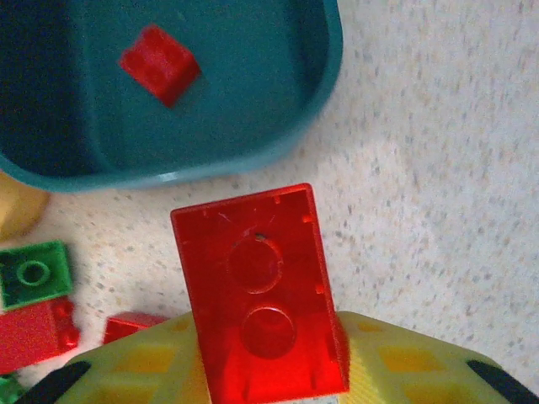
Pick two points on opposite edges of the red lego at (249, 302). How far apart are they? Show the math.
True size ≈ 3.0 cm
Opposite edges: (194, 315), (328, 285)
Size in the image = √((328 − 194)² + (315 − 285)²) = 137 px
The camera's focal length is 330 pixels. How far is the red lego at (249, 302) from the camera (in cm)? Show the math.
Depth = focal length × true size / size in the image = 330 × 3.0 / 137 = 7.2 cm
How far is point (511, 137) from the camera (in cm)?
18.6
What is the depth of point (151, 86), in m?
0.185
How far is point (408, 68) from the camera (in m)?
0.196
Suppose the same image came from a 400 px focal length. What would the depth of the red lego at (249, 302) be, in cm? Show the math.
Depth = focal length × true size / size in the image = 400 × 3.0 / 137 = 8.8 cm
